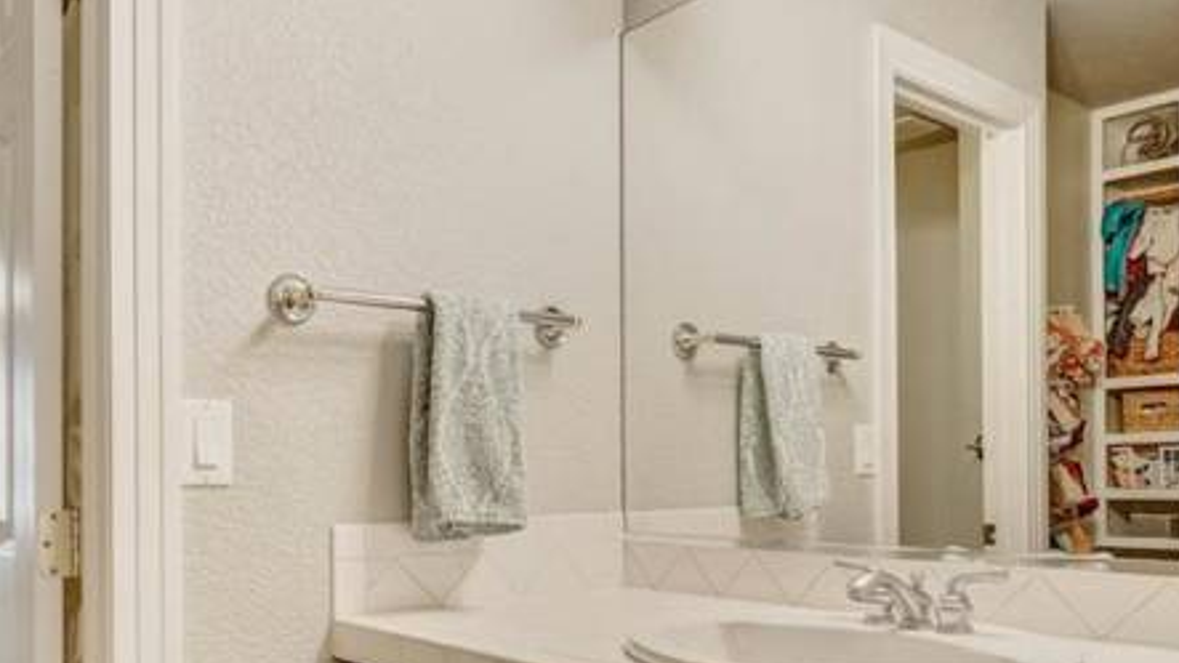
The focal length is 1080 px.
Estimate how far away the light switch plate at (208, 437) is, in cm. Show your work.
Edges: (207, 398), (209, 488)
Physical size: about 11.8 cm
Size in the image = sqrt((209 - 207)^2 + (488 - 398)^2) = 90 px
Depth = focal length * physical size / size in the image = 1080 * 11.8 / 90 = 141.6 cm
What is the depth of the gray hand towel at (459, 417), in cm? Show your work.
Edges: (462, 295), (469, 538)
Physical size: about 36.3 cm
Size in the image = sqrt((469 - 462)^2 + (538 - 295)^2) = 243 px
Depth = focal length * physical size / size in the image = 1080 * 36.3 / 243 = 161.3 cm
